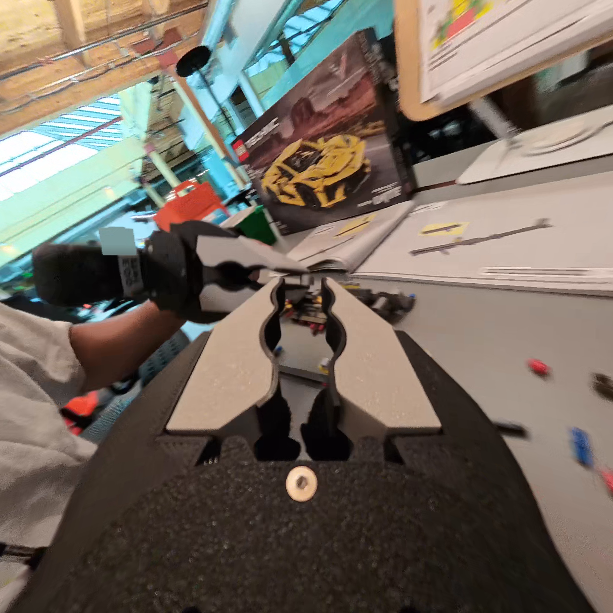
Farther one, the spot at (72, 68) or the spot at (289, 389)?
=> spot at (72, 68)
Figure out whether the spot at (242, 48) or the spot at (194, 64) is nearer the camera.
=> spot at (194, 64)
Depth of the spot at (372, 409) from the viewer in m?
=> 0.07
